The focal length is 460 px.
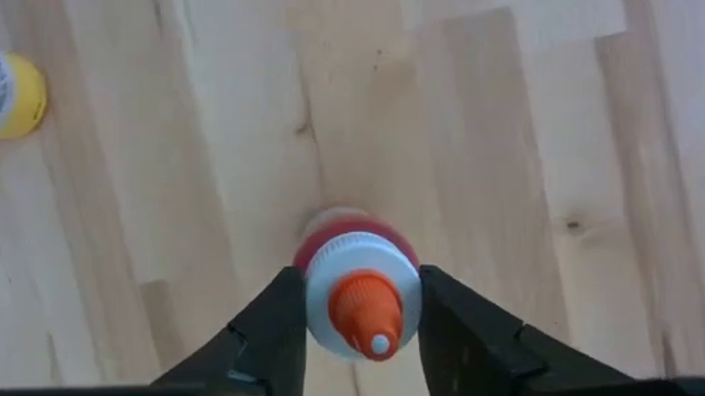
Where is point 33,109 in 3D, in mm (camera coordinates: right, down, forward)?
(-128, -35, 177)

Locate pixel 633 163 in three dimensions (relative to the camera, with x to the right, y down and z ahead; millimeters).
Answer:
(115, -14, 195)

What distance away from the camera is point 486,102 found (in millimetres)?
191

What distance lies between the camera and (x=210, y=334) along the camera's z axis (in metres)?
0.194

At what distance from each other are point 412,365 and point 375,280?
118 millimetres

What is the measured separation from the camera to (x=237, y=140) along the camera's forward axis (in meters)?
0.189

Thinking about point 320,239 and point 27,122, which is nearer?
point 320,239

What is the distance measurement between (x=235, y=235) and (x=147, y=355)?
0.218 ft

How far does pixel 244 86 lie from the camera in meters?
0.188

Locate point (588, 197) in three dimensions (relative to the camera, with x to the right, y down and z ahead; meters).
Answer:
(0.097, 0.000, 0.195)

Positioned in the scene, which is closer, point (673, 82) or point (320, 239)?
point (320, 239)

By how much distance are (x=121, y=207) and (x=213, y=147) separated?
4.7 cm

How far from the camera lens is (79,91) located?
185 mm

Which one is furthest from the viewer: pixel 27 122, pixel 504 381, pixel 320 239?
pixel 27 122

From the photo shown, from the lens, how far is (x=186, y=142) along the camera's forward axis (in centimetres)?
18.8

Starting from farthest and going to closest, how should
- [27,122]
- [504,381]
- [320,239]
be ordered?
[27,122]
[320,239]
[504,381]

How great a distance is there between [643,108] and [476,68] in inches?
2.75

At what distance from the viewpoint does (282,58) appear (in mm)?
187

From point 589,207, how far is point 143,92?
0.190m

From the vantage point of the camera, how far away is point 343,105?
189 mm

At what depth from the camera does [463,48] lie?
0.622 feet

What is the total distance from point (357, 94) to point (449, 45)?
4.1 centimetres
